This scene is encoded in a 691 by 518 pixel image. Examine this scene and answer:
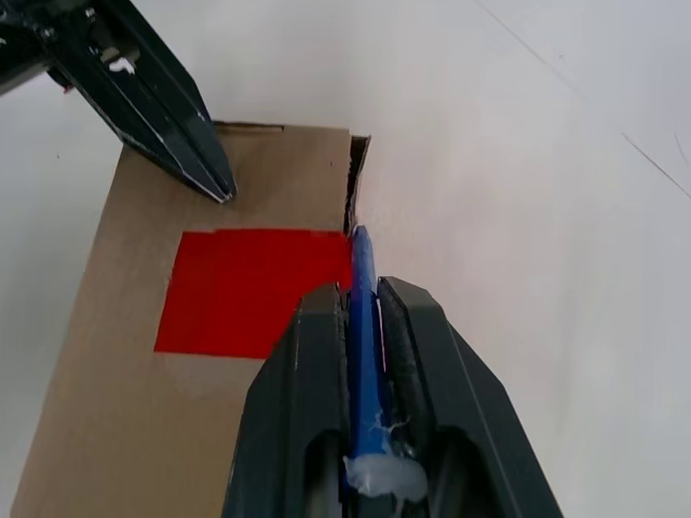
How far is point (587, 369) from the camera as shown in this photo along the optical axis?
0.184 metres

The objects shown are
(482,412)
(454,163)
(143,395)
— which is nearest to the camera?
(482,412)

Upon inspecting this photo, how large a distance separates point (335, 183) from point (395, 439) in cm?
9.9

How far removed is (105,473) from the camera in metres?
0.111

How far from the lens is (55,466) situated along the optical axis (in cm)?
11.2

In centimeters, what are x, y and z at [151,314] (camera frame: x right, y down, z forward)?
(-5.7, 1.7, 12.9)

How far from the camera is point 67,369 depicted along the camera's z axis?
0.402 ft

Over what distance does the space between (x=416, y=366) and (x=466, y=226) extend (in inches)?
6.25

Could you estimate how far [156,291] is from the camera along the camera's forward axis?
0.432ft

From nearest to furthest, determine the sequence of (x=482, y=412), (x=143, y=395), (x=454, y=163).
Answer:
(x=482, y=412) → (x=143, y=395) → (x=454, y=163)

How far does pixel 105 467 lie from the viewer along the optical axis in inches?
4.41

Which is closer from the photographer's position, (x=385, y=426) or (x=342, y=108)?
(x=385, y=426)

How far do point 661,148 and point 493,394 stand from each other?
0.240 m

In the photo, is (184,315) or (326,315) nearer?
(326,315)

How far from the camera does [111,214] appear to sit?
0.143 meters

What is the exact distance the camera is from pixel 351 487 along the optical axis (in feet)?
0.194

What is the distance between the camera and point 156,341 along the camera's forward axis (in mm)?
125

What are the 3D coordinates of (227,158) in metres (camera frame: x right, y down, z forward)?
(-0.040, -0.036, 0.151)

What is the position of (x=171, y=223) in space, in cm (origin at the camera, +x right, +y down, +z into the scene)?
(-5.6, -1.2, 14.1)

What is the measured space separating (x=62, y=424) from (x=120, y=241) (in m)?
0.057

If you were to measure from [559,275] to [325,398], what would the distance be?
0.176 metres

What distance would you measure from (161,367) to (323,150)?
88 millimetres

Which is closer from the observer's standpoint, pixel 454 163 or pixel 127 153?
pixel 127 153
